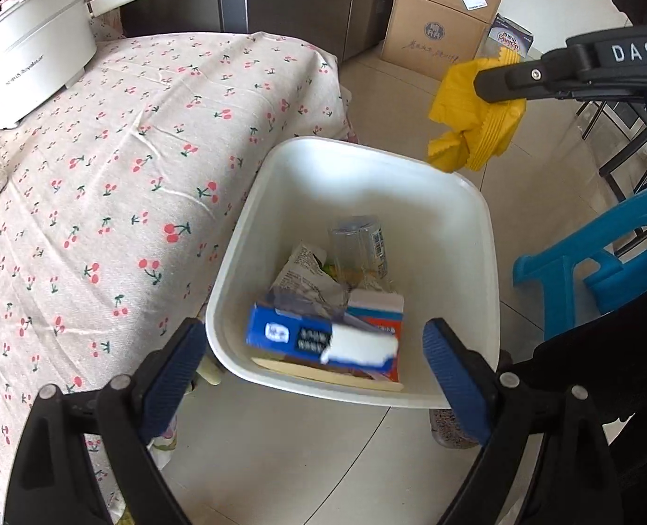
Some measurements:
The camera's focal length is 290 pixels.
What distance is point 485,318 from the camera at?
0.21 metres
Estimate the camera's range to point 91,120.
0.20 metres
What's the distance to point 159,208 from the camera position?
0.16 metres
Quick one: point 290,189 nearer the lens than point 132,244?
no
